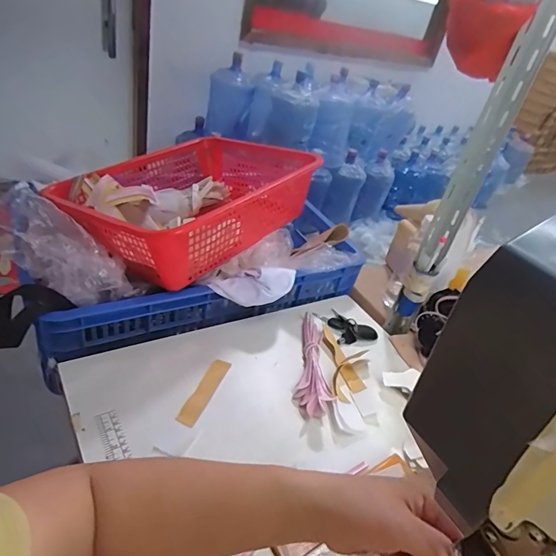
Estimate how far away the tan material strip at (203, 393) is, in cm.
57.5
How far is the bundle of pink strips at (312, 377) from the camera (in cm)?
65.3
